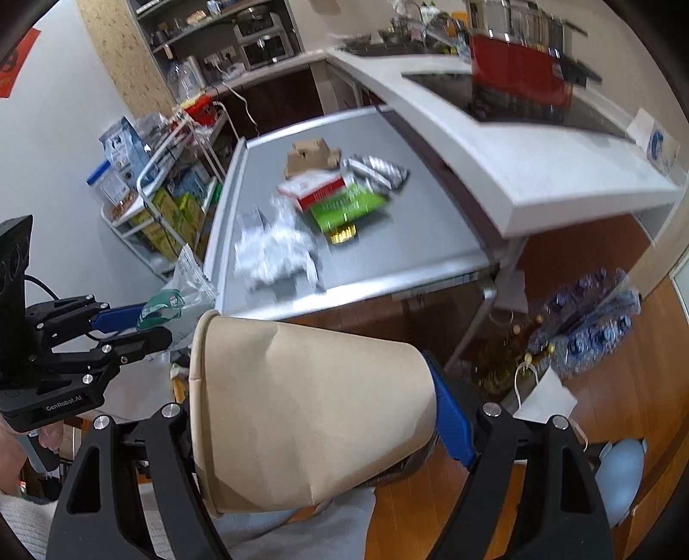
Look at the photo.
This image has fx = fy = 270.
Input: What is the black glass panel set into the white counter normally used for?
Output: Cooking or heating food
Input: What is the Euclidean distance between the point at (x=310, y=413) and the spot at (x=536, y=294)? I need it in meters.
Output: 0.870 metres
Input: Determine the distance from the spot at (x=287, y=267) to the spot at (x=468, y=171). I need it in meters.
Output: That's roughly 0.235 metres.
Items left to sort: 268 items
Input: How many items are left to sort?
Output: 268 items
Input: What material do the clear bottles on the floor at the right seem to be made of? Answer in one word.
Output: Plastic
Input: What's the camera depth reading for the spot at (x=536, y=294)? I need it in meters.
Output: Somewhere near 0.653 metres.
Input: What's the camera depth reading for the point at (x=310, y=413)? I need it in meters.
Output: Depth: 0.077 metres.
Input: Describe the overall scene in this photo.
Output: This is a kitchen seen from a gripper camera, with a grey table holding a small pile of packets and wrappers next to a white counter. A black gripper holds a tan paper tub in the foreground, and another gripper on the left holds a clear plastic item. A crowded rolling cart stands to the left, and plastic bottles sit on the wooden floor to the right.
